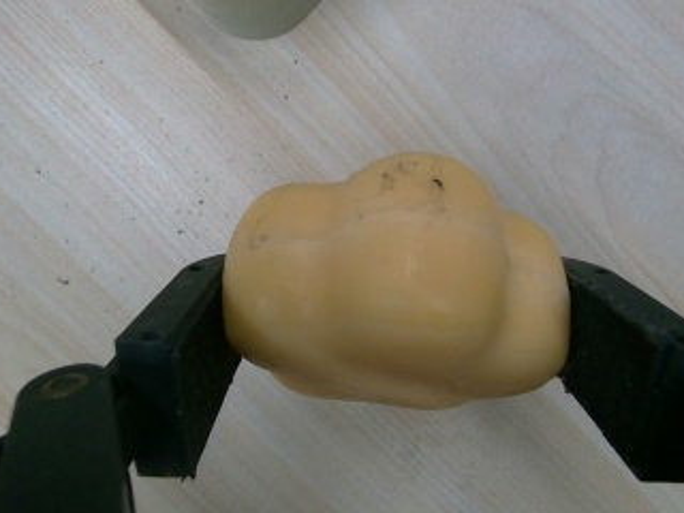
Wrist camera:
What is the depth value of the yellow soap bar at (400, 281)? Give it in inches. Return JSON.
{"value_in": 2.6}
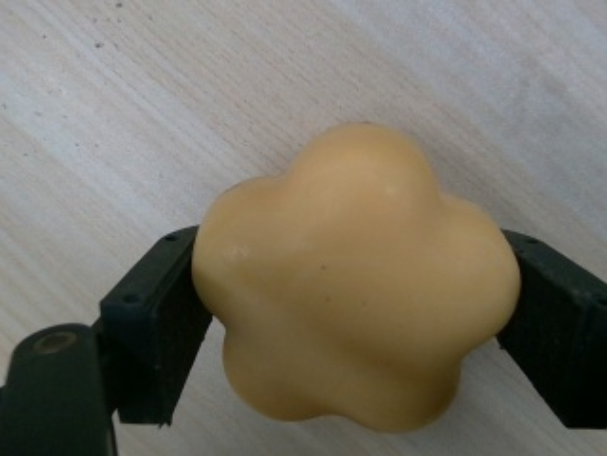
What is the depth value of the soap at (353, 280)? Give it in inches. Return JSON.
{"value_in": 2.6}
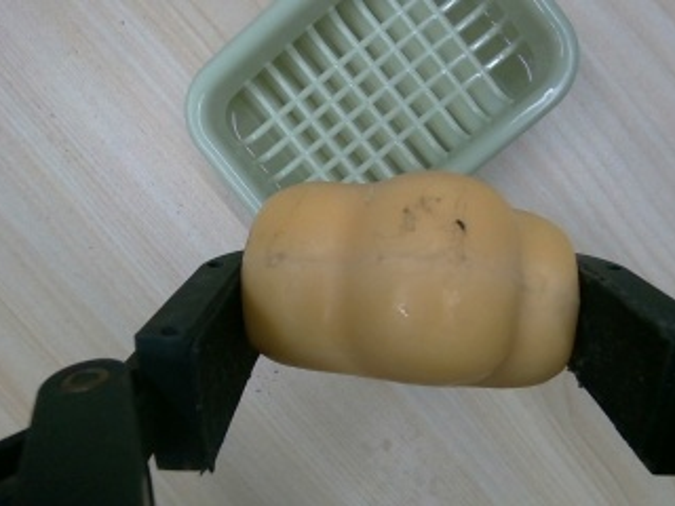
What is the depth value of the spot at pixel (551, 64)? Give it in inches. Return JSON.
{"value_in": 5.8}
